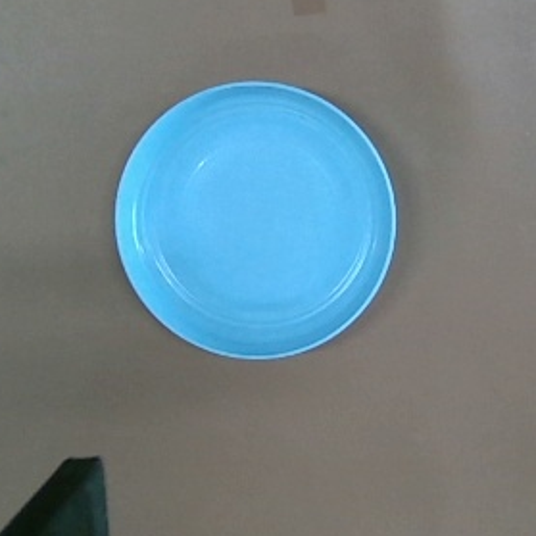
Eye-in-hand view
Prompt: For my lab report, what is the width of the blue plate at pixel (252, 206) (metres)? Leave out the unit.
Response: 0.20

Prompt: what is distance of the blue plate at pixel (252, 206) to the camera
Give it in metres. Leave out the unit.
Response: 0.54

